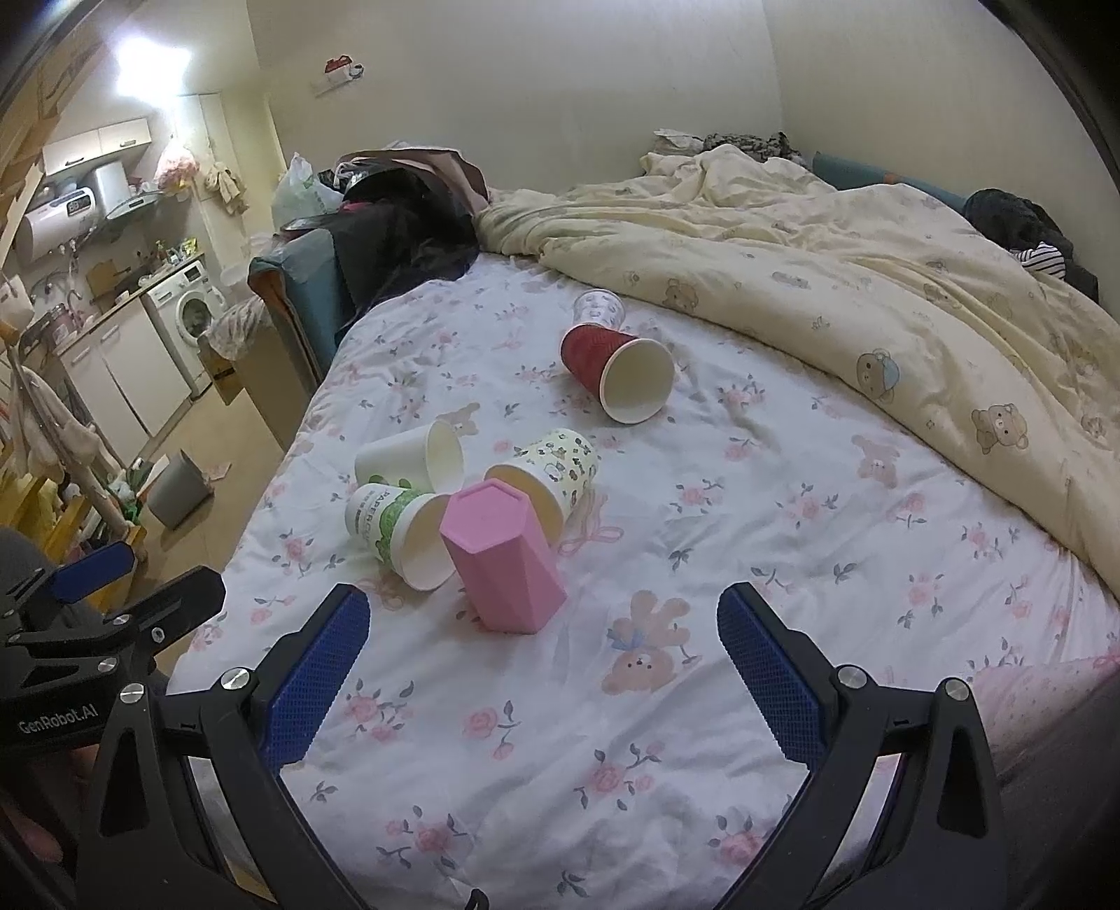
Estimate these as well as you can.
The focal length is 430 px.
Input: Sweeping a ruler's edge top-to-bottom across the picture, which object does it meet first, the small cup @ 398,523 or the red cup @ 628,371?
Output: the red cup
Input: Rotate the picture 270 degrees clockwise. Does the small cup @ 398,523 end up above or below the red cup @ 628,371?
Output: below
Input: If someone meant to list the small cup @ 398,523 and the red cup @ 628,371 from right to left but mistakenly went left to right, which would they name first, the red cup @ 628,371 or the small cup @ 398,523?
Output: the small cup
